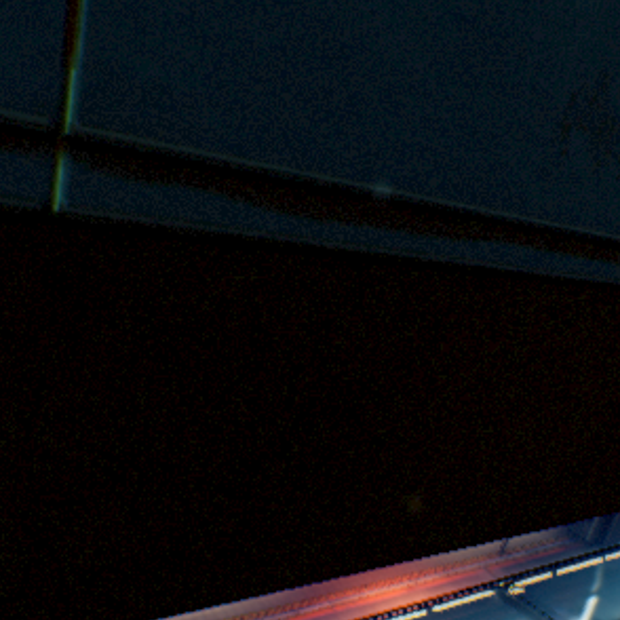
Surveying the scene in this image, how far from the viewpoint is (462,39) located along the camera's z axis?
66.5 inches

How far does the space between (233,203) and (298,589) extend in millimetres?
25582

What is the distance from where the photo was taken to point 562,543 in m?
31.2

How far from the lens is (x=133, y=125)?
1416 mm

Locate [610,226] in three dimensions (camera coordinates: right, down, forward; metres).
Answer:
(1.03, -0.28, 2.21)

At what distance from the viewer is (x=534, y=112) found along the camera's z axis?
6.17 feet

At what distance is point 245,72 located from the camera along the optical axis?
148cm

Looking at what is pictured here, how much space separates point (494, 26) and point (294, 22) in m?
0.56

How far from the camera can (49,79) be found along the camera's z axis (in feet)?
4.35

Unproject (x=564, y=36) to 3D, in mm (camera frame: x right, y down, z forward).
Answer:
(704, -737, 1834)

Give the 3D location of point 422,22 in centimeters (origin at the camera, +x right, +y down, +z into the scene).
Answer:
(28, -66, 162)

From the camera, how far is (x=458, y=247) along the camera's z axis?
6.43 ft

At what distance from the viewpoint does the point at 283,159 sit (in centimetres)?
158

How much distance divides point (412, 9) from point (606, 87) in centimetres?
75

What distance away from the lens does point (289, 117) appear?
1.56 m
